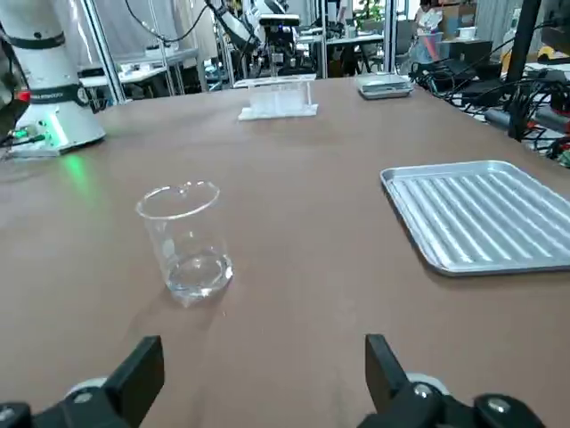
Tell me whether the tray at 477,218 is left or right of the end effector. Right.
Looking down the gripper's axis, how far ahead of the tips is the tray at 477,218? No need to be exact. 10in.
